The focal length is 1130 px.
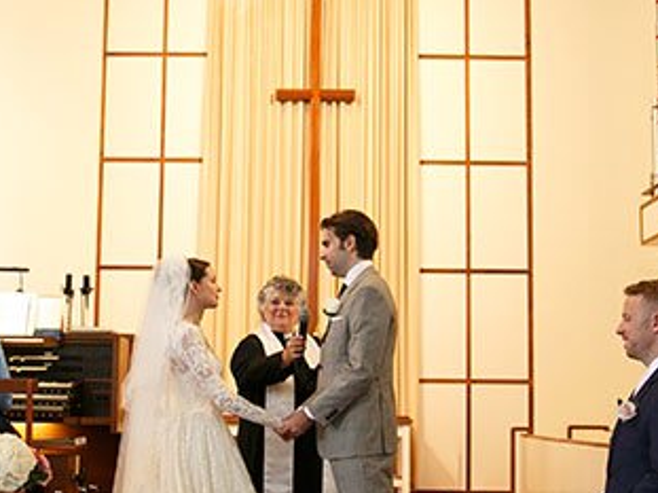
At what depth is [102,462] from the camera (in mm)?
5991

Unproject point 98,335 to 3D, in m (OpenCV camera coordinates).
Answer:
(-1.28, 0.49, 6.25)

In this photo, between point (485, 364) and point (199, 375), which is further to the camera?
point (485, 364)

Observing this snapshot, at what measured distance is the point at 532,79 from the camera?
33.8ft

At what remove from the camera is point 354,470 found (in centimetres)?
386

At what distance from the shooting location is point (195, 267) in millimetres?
3858

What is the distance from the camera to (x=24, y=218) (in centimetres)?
994

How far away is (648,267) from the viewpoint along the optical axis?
1005 cm

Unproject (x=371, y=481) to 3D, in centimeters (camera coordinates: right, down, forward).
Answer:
(14, 81, 385)

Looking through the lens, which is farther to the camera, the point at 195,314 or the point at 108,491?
the point at 108,491

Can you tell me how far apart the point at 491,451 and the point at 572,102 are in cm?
319

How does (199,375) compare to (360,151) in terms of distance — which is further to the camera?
(360,151)

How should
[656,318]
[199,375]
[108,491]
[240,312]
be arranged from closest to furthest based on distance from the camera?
[656,318] → [199,375] → [108,491] → [240,312]

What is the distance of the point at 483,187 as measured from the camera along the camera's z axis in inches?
399

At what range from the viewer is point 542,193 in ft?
33.2

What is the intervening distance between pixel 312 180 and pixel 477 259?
161 cm

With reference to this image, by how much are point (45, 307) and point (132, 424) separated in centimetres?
316

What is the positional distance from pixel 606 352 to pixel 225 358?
333 cm

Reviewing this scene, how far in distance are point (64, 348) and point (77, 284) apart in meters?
3.59

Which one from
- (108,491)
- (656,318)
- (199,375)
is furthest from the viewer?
(108,491)

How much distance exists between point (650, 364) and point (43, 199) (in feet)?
24.9

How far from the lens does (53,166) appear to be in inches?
395

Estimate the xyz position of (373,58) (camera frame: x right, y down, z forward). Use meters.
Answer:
(0.39, -1.67, 10.24)
